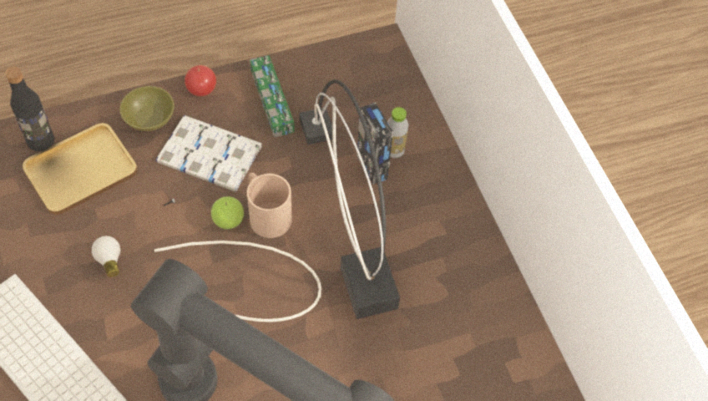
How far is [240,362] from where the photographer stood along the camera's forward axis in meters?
1.468

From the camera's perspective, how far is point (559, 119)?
1.611 meters

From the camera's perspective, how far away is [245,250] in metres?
1.980

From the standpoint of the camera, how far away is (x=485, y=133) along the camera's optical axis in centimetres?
195.9

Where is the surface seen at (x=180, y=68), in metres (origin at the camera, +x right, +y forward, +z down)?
(-0.543, 3.010, -0.415)

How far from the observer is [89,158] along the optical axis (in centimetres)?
208.2

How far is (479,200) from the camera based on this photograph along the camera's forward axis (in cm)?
206.5

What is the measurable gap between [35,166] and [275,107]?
0.533m

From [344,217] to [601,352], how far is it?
0.525m

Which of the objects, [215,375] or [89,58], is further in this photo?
[89,58]

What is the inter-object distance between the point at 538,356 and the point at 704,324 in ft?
3.069

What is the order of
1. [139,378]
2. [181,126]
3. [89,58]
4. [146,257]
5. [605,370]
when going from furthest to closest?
[89,58], [181,126], [146,257], [139,378], [605,370]

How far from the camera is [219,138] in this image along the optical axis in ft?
6.939

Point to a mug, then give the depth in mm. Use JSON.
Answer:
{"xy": [269, 197], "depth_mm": 2022}

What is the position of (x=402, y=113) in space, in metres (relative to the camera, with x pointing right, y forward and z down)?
(0.101, 2.017, -0.183)

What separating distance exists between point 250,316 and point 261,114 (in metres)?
0.500

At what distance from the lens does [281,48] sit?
3.069 meters

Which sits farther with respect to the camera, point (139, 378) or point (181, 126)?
point (181, 126)
